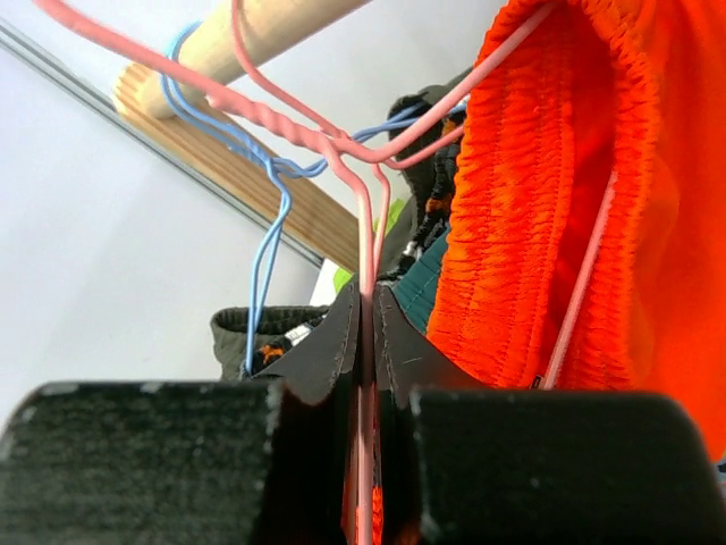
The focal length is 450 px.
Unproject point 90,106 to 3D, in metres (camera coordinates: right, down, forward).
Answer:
(-0.520, -0.333, 0.823)

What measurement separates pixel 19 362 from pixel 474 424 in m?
0.884

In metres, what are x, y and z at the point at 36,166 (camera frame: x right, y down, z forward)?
(-0.580, -0.204, 0.768)

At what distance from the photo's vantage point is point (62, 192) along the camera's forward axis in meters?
0.791

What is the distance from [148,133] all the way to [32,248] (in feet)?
1.969

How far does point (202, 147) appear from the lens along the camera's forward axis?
1.051 ft

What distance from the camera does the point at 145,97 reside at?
0.958 ft

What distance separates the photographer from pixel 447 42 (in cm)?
55.5

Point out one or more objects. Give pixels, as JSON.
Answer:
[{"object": "orange waistband", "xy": [533, 227]}]

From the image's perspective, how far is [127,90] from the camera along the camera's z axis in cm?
29.5

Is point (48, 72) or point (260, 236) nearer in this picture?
point (48, 72)

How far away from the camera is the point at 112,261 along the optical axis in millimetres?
833

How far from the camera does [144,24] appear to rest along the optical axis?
0.643 m

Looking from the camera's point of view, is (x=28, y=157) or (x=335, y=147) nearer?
(x=335, y=147)

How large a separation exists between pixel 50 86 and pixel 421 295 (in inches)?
35.16

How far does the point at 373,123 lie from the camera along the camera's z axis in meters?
0.692

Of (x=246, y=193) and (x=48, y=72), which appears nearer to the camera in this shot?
(x=246, y=193)

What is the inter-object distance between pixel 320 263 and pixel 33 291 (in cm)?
61.1
